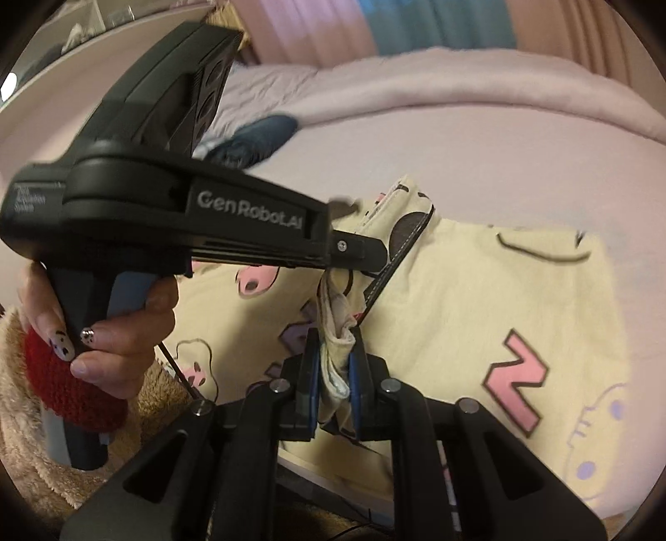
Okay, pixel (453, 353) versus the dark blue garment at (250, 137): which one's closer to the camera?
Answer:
Going with pixel (453, 353).
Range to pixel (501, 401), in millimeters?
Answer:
I'd say 86 millimeters.
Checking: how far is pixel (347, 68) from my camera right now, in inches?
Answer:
Its depth is about 37 inches.
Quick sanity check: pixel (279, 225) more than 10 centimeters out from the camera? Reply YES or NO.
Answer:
NO.
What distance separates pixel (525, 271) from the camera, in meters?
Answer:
It's roughly 0.11 meters from the lens.
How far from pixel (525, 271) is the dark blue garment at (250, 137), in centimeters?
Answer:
It comes to 60 centimeters.
